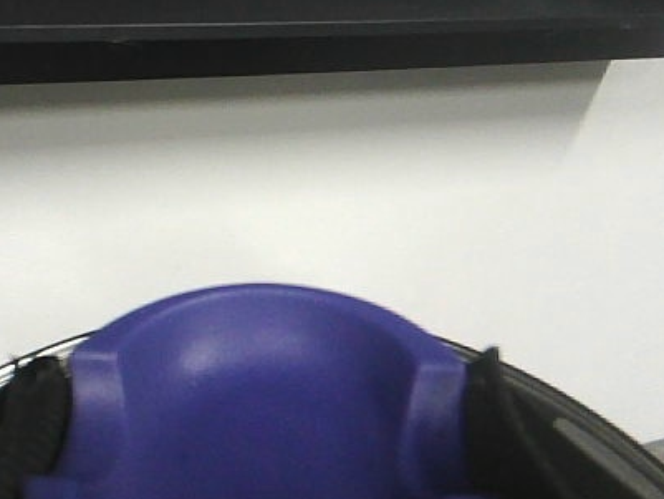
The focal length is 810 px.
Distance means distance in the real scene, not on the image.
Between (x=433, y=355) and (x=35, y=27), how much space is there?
0.221 m

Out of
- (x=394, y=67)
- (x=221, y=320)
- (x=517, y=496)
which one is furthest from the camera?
(x=394, y=67)

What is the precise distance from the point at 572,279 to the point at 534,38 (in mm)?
216

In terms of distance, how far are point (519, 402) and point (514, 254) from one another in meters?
0.427

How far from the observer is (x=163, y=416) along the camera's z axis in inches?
4.52

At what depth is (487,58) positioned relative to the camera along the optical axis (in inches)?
14.81

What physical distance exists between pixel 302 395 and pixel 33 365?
39 millimetres

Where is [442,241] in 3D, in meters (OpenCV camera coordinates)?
(0.065, -0.005, 0.491)

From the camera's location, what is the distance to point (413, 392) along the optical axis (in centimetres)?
11.3

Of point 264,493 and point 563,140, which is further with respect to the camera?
point 563,140

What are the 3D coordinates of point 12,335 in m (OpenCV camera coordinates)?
(-0.156, 0.042, 0.393)

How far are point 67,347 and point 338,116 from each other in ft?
0.597

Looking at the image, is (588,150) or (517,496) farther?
(588,150)

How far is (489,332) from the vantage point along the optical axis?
1.756 ft

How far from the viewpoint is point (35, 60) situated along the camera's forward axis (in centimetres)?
28.5

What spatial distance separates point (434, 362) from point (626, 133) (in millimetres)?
449

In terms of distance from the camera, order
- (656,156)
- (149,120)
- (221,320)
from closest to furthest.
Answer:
1. (221,320)
2. (149,120)
3. (656,156)

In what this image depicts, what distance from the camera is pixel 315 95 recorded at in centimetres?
41.8

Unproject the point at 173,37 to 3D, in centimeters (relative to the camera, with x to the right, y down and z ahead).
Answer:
(-6.0, -8.0, 30.0)

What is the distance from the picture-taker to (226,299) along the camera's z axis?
12.8 cm

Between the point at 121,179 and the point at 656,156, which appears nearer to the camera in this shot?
the point at 121,179

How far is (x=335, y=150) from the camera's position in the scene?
435mm

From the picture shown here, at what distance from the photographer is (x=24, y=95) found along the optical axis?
1.152 feet
